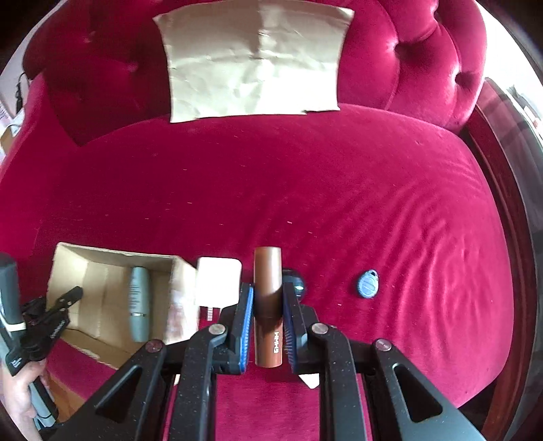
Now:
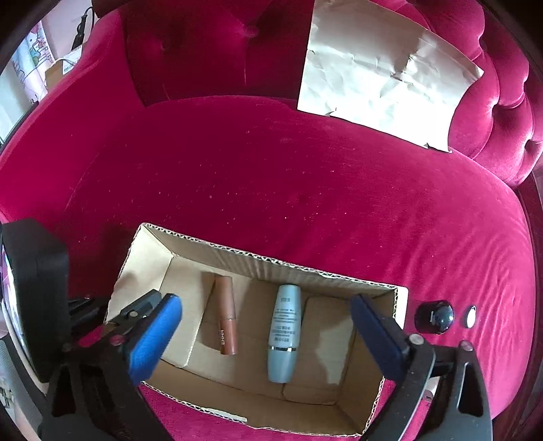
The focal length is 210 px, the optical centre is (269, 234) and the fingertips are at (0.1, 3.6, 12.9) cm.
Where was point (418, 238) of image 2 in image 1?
[269, 207]
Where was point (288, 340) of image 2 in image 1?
[135, 307]
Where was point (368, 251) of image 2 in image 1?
[209, 230]
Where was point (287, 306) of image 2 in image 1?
[133, 282]
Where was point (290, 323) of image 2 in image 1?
[135, 294]
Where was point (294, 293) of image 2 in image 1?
[138, 272]
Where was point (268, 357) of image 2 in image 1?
[130, 322]
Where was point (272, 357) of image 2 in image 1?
[131, 322]
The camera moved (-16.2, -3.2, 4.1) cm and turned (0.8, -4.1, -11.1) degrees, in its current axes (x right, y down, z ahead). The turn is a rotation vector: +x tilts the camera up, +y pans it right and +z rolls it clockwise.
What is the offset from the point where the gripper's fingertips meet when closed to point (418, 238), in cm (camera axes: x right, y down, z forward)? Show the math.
Same point in image 1: (269, 207)
Lens distortion: too large to triangulate
Depth by eye: about 21.3 cm
Right of the camera: about 18.7 cm
Down from the camera: about 0.5 cm
Offset = (right, down, depth) - fingertips = (18.7, 0.5, 21.3) - (0.1, 3.6, 12.9) = (18.6, -3.1, 8.4) cm
Between the fingers? no
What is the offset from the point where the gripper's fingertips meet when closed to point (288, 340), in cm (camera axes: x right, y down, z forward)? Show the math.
Same point in image 1: (135, 307)
Lens distortion: too large to triangulate
Depth by eye: about 15.5 cm
Right of the camera: about 1.5 cm
Down from the camera: about 8.6 cm
Offset = (right, down, depth) - fingertips = (1.5, 8.6, 15.5) - (0.1, 3.6, 12.9) = (1.4, 5.0, 2.6) cm
Between the fingers? no
